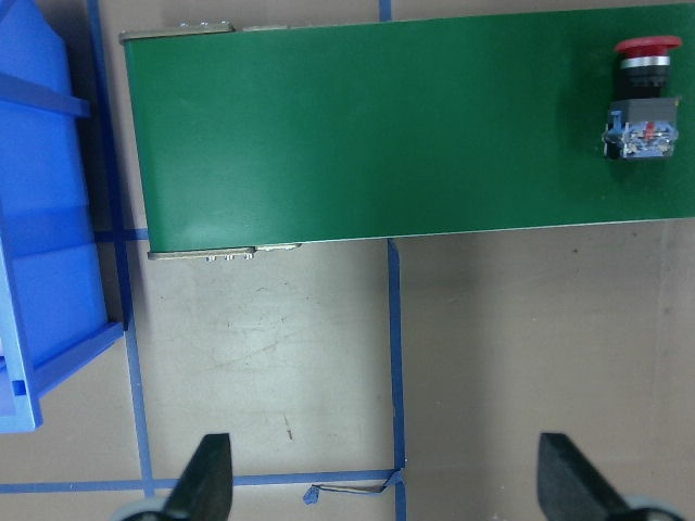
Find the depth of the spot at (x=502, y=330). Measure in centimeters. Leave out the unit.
45.7
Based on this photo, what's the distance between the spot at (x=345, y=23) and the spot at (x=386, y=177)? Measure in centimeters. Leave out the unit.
14.5
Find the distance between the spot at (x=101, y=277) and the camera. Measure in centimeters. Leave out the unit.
44.6
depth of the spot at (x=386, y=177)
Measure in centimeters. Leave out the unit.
36.6
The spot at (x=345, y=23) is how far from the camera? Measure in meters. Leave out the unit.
0.413
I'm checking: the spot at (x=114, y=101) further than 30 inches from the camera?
no
